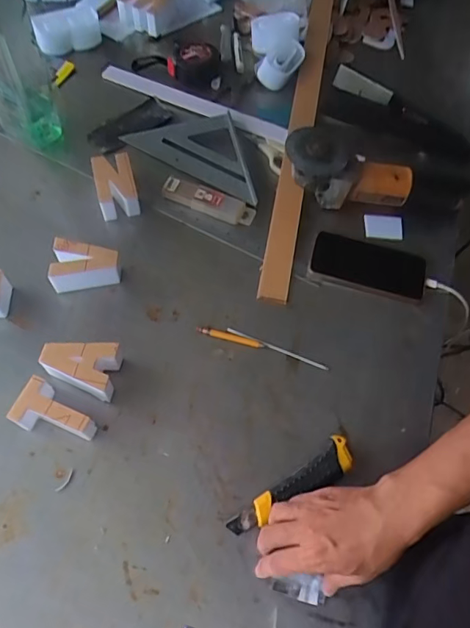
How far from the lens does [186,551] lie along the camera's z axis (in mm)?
511

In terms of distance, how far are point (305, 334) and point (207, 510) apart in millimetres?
249

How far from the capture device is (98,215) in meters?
0.724

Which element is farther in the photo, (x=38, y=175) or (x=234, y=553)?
(x=38, y=175)

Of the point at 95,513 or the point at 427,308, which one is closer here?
the point at 95,513

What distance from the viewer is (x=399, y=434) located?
584 millimetres

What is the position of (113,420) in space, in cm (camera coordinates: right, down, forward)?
(-14.4, 12.6, 57.2)

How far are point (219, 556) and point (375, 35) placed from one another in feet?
3.176

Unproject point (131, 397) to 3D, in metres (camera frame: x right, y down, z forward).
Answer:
(-0.126, 0.102, 0.587)

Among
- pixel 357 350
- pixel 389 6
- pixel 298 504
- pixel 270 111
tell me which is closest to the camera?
pixel 298 504

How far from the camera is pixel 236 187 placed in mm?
746

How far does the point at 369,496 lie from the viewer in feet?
1.475

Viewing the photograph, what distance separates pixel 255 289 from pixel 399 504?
33.8 cm

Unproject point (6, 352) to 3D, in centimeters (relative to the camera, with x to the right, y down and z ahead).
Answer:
(-28.7, 4.8, 60.6)

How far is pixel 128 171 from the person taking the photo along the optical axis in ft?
2.310

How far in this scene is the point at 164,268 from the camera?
26.44 inches

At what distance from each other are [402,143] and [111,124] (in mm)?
481

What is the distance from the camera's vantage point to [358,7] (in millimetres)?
995

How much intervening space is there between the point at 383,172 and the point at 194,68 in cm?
41.7

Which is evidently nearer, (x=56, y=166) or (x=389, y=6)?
(x=56, y=166)

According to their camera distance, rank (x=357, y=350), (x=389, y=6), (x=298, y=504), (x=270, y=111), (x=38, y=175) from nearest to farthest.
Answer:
(x=298, y=504)
(x=357, y=350)
(x=38, y=175)
(x=270, y=111)
(x=389, y=6)

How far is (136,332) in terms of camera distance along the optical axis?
0.621 metres

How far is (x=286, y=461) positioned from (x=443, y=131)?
0.614 meters
